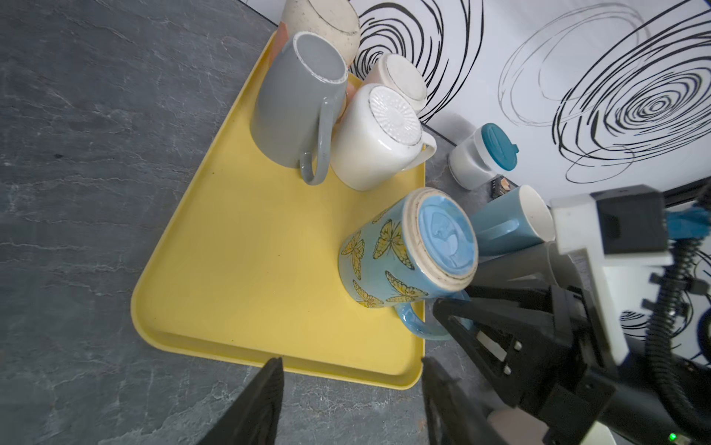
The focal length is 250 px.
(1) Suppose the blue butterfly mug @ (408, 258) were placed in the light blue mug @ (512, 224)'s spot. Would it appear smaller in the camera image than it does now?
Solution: yes
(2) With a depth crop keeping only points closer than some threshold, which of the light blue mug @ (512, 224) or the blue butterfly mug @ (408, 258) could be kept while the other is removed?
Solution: the blue butterfly mug
